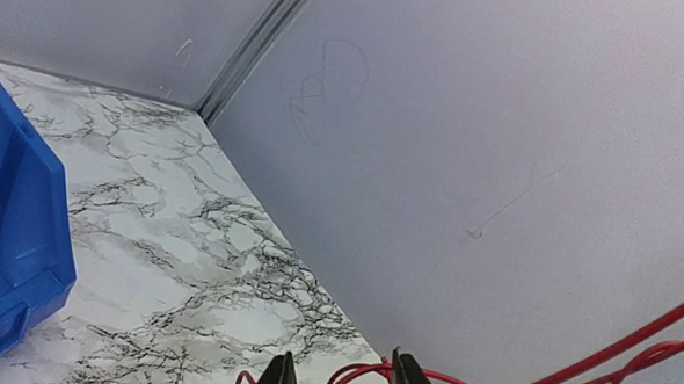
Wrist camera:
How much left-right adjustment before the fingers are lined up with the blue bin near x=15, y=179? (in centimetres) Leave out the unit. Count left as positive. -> 17.9
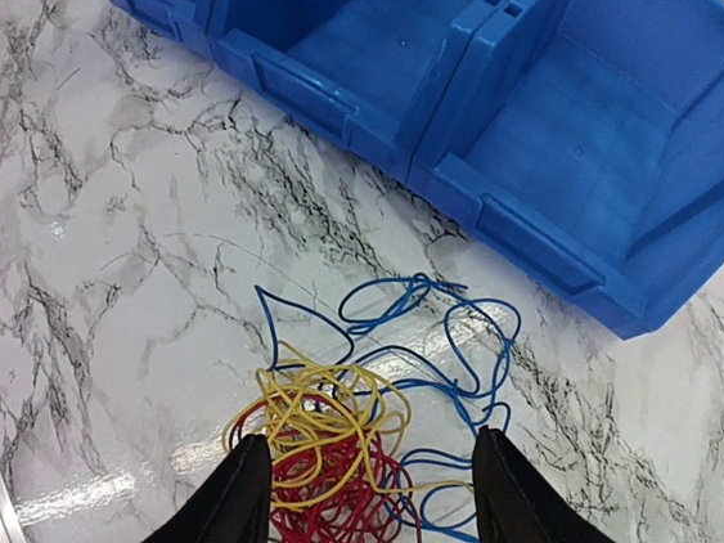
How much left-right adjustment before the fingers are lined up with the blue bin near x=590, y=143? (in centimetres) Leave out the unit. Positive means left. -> -15.9
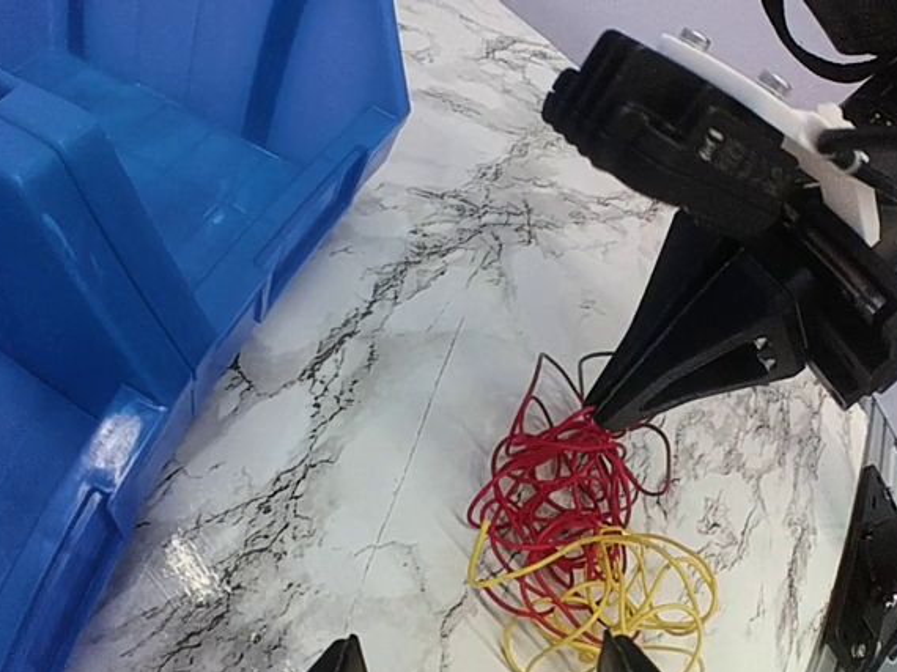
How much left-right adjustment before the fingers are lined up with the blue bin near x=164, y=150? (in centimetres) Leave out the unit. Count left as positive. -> 14.9
